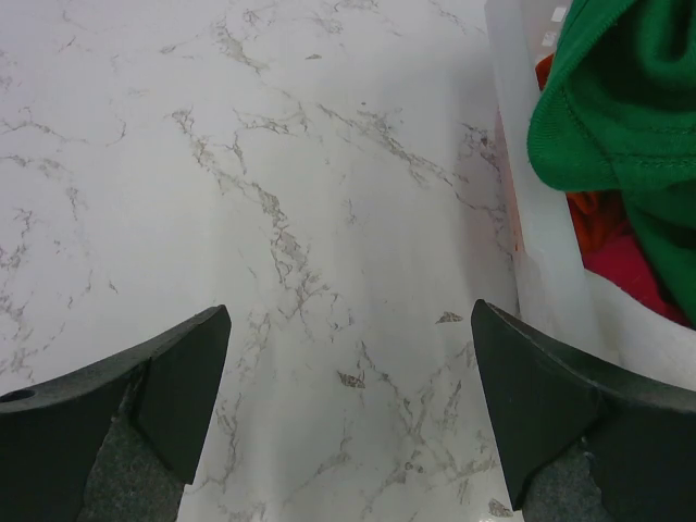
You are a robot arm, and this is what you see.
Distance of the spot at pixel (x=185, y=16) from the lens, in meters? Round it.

0.34 m

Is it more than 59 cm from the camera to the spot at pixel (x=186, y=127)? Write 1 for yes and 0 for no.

0

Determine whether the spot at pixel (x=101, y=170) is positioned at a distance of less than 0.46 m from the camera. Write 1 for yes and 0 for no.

1

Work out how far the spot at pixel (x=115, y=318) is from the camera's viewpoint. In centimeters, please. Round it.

22 cm

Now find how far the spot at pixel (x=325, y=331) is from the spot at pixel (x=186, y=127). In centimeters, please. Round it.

17 cm

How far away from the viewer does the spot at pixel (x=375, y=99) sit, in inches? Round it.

12 in

